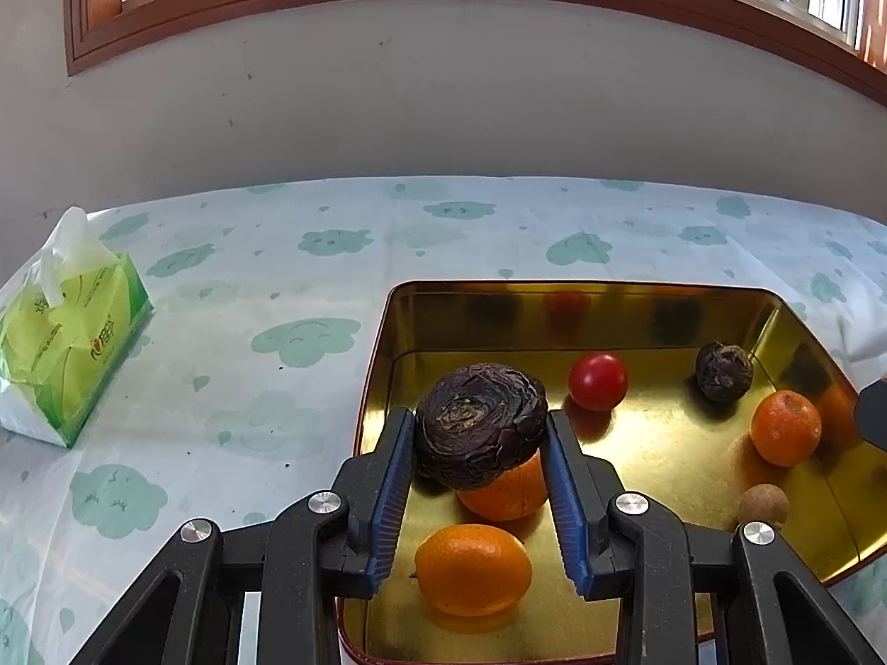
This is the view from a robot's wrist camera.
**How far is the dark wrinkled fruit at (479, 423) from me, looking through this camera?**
11 cm

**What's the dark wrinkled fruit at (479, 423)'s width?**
3 cm

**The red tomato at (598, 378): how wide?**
3 cm

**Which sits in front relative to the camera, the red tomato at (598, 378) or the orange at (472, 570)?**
The orange

